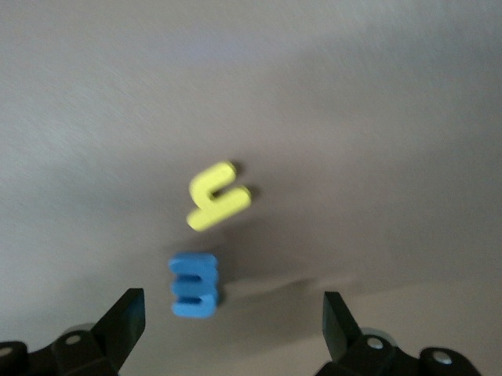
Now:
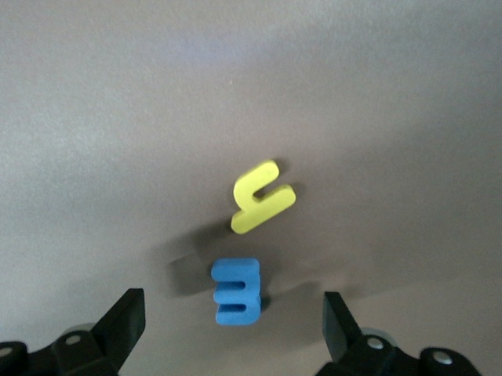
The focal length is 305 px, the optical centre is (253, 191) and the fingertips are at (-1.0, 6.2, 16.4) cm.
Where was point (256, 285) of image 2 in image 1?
[212, 280]
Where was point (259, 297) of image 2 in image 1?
[216, 291]
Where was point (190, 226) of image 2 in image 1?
[153, 221]
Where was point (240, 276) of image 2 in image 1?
[196, 270]
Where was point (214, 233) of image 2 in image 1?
[177, 228]
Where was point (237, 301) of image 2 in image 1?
[192, 294]
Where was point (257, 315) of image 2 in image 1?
[213, 308]
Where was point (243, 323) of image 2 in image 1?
[199, 315]
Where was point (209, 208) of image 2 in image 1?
[171, 205]
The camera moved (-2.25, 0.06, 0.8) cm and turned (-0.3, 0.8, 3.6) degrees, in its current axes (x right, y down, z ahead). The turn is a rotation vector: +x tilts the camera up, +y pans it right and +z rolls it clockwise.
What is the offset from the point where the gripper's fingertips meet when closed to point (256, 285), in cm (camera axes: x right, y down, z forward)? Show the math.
Same point in image 1: (212, 280)
Lens distortion: small
Without the rotation = (212, 280) rotated by (0.3, -0.8, -3.6) degrees = (213, 281)
Disparity in x = 213 − 256 = -43 px
Pixels from centre = 213 − 253 = -40 px
Depth = (focal length × move right − pixels from centre × move ahead) ÷ disparity = (305 × (-2.25) − (-40) × 0.8) ÷ (-43) = (-686.25 − (-32)) ÷ (-43) = -654.25 ÷ (-43) = 15.2 cm
Right of the camera = (x − centre x) × depth ÷ focal length = (256 − 253) × 15.2 ÷ 305 = 0.1 cm
Down from the camera = (y − centre y) × depth ÷ focal length = (285 − 191) × 15.2 ÷ 305 = 4.7 cm
Offset = (right, down, depth) − fingertips = (0.1, 4.7, 15.2) − (-1.0, 6.2, 16.4) = (1.1, -1.5, -1.2) cm
Is that point where the fingertips would close? maybe
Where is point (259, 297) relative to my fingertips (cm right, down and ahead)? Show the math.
Same point in image 1: (216, 291)
Lens distortion: small
Without the rotation = (216, 291) rotated by (0.3, -0.8, -3.6) degrees = (218, 292)
Disparity in x = 218 − 259 = -41 px
Pixels from centre = 218 − 253 = -35 px
Depth = (focal length × move right − pixels from centre × move ahead) ÷ disparity = (305 × (-2.25) − (-35) × 0.8) ÷ (-41) = (-686.25 − (-28)) ÷ (-41) = -658.25 ÷ (-41) = 16.1 cm
Right of the camera = (x − centre x) × depth ÷ focal length = (259 − 253) × 16.1 ÷ 305 = 0.3 cm
Down from the camera = (y − centre y) × depth ÷ focal length = (297 − 191) × 16.1 ÷ 305 = 5.6 cm
Offset = (right, down, depth) − fingertips = (0.3, 5.6, 16.1) − (-1.0, 6.2, 16.4) = (1.3, -0.6, -0.3) cm
Is that point where the fingertips would close? yes
